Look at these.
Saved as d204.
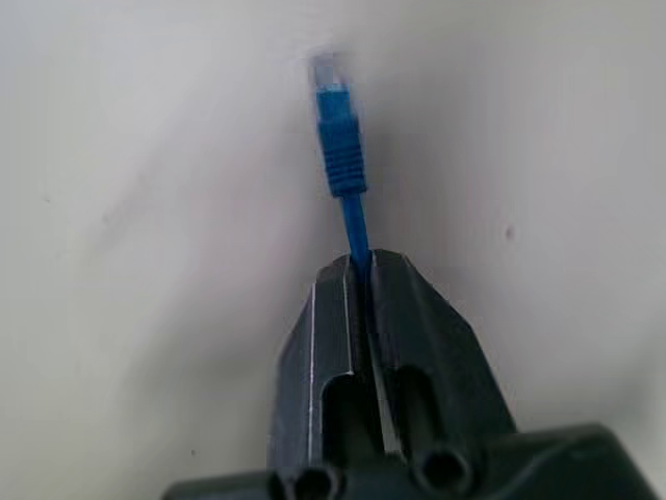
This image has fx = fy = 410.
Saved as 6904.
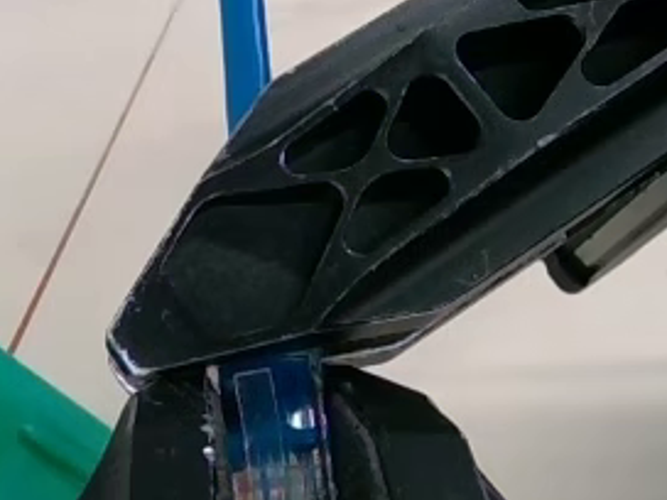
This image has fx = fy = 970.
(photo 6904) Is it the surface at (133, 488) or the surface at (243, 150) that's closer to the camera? The surface at (133, 488)
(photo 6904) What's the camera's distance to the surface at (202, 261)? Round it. 9 cm
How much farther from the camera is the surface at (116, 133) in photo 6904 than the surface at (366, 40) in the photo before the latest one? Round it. 31 cm
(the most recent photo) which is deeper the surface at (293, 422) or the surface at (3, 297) The surface at (3, 297)
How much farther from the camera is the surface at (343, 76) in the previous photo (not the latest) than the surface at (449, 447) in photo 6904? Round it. 3 cm
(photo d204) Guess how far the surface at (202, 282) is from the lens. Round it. 11 cm
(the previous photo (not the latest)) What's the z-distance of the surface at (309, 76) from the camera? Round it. 11 cm
